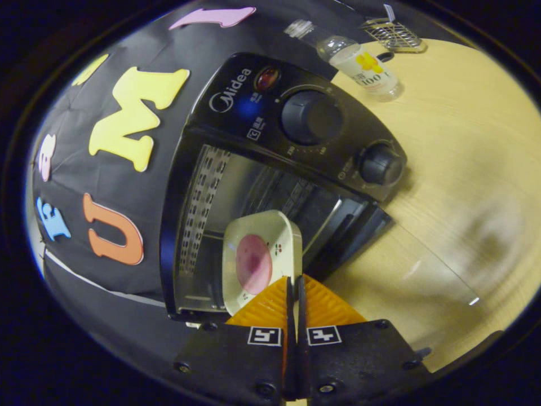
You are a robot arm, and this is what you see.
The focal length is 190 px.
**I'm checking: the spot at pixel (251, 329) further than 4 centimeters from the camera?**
yes

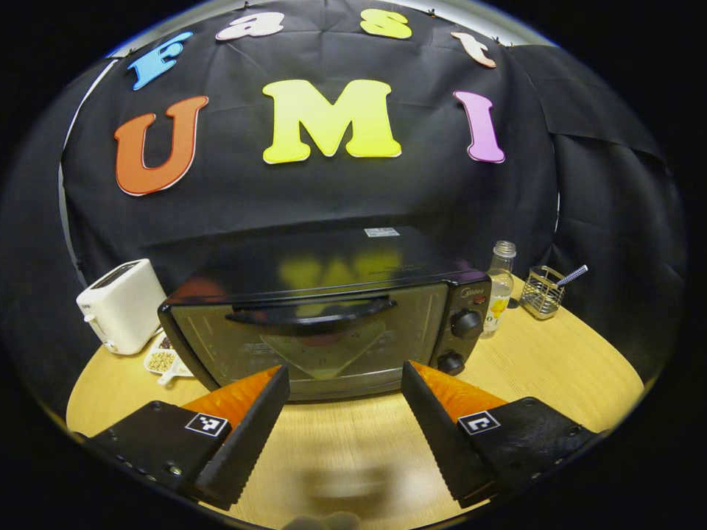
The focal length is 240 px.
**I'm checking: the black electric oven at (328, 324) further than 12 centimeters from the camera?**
yes

